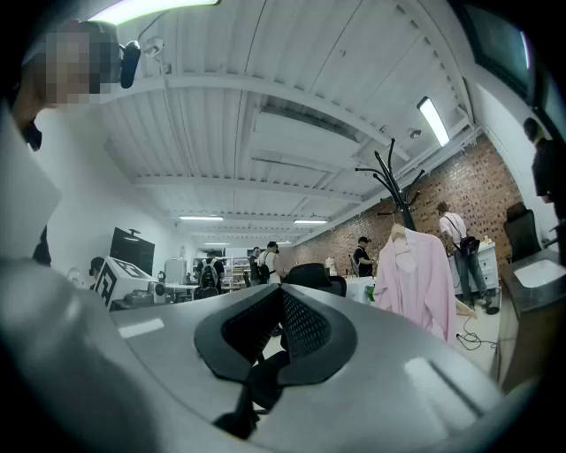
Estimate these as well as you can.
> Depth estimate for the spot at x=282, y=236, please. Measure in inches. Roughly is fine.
202 in
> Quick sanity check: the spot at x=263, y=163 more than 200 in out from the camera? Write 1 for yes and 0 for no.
0
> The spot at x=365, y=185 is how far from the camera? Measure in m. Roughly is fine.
3.17 m
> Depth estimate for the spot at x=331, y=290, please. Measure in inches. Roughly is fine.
32 in
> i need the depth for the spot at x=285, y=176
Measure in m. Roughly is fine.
2.70 m
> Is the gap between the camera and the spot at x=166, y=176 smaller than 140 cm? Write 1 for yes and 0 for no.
0
